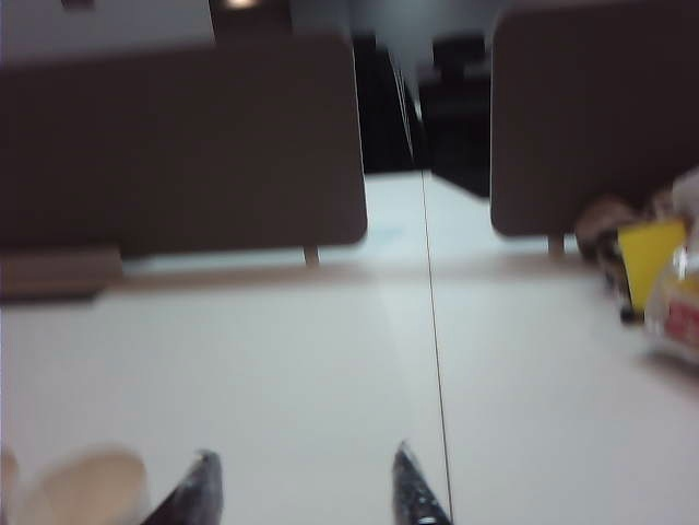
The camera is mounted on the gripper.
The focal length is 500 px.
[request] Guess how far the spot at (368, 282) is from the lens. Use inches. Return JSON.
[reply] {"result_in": 29.6}
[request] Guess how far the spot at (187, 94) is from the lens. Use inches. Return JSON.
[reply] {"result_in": 30.3}
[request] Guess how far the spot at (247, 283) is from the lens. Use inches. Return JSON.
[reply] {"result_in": 31.2}
